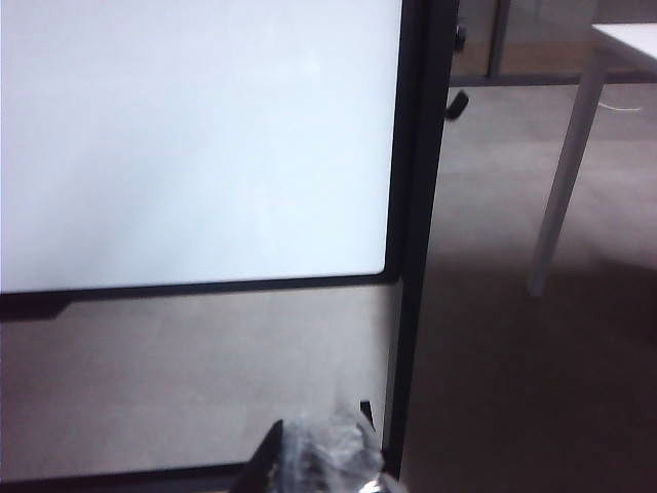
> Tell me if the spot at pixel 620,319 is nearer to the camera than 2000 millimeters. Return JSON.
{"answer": true}
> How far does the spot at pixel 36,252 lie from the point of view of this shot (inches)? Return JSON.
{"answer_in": 17.0}
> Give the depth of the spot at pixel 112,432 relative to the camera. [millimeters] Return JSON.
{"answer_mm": 1126}
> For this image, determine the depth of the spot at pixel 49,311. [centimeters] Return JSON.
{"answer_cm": 45.2}
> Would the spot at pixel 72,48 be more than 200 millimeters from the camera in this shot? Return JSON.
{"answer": true}
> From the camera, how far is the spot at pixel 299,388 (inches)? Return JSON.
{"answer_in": 47.6}
